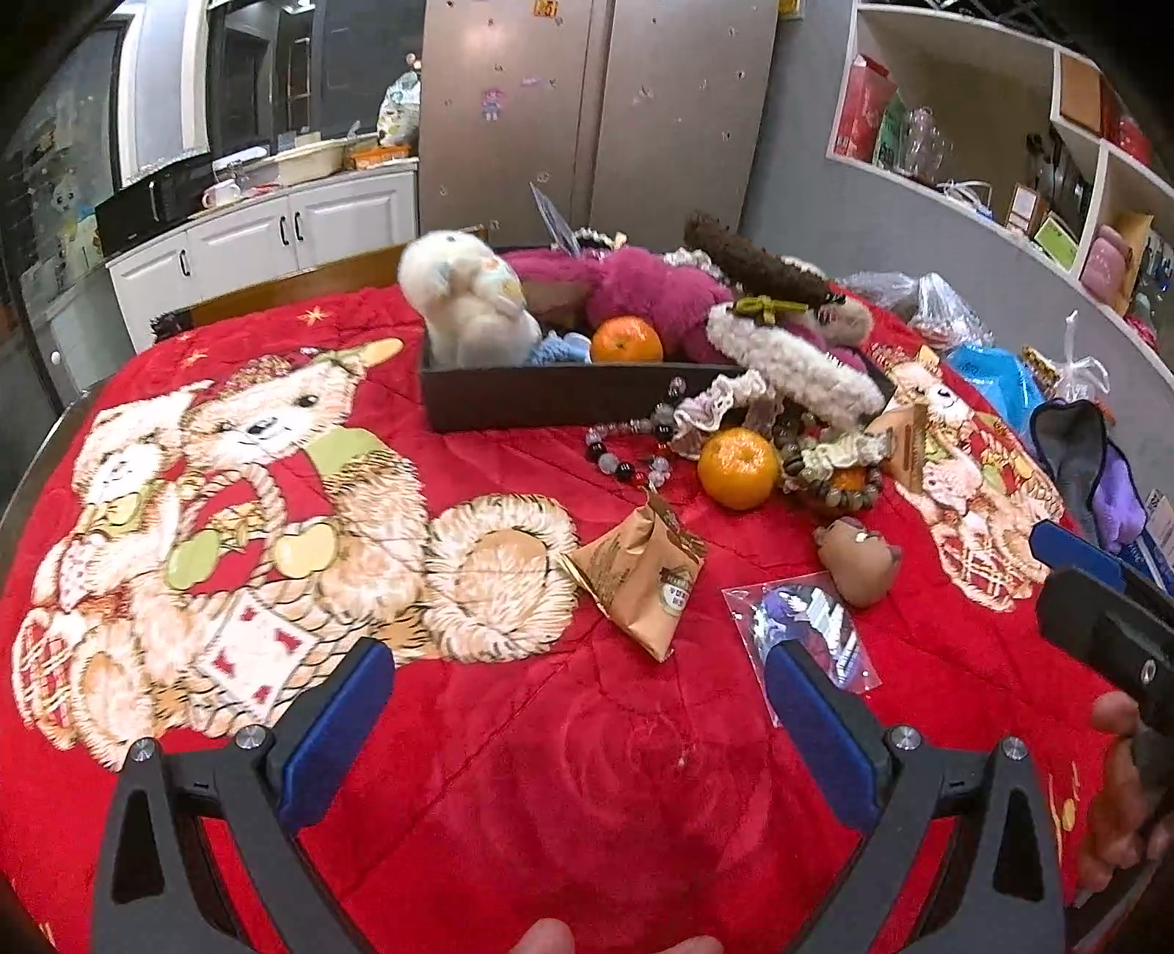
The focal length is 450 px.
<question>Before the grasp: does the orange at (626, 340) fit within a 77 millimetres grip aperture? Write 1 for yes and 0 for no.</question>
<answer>1</answer>
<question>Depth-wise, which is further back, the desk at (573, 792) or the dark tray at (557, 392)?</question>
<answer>dark tray</answer>
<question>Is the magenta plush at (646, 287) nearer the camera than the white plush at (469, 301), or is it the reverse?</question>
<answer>white plush</answer>
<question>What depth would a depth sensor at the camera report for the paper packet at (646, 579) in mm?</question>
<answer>152</answer>
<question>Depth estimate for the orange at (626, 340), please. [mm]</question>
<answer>221</answer>
